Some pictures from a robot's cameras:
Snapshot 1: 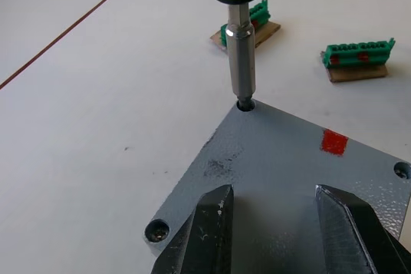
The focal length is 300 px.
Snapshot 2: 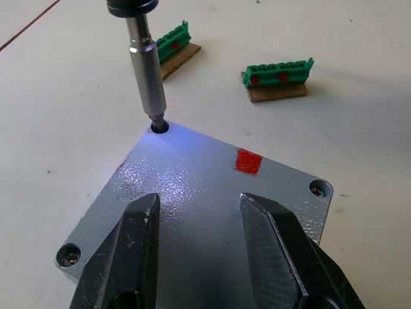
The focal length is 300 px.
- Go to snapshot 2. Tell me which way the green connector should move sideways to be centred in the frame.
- Left.
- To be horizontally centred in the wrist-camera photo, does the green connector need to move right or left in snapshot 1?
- Left.
